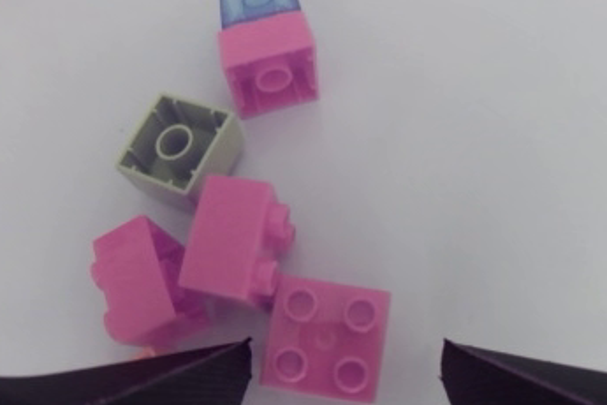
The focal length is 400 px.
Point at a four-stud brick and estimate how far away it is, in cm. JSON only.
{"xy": [328, 338], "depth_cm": 10.5}
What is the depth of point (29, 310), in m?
0.120
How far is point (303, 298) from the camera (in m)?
0.106
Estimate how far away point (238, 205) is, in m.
0.101
